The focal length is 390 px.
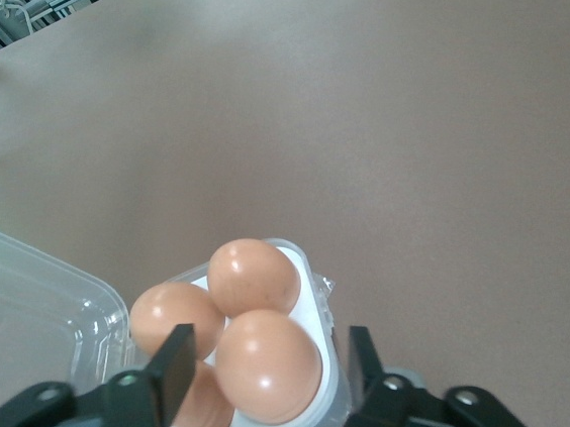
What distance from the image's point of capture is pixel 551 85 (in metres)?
0.27

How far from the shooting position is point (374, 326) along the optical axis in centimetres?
20.6

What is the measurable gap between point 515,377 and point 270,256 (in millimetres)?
122

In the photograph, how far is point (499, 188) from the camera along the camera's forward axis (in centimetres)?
23.2

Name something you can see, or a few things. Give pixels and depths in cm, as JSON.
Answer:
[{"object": "lid", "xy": [34, 299], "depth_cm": 20.4}]

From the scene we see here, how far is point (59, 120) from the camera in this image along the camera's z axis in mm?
589

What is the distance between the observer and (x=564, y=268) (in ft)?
0.62

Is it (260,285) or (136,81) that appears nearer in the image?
(260,285)

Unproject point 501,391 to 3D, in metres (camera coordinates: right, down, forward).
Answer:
(0.094, 0.077, 0.166)

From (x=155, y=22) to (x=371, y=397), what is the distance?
0.81 m

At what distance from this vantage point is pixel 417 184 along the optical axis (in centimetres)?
25.7

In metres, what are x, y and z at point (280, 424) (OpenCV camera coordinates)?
(-0.002, 0.085, 0.156)

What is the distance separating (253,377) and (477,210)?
0.16 meters

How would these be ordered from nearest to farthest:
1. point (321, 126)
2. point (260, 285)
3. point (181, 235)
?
point (260, 285)
point (181, 235)
point (321, 126)

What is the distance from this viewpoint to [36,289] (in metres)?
0.20

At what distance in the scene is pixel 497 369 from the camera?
0.562 feet

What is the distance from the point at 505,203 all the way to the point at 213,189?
222mm

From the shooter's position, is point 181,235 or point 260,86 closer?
point 181,235
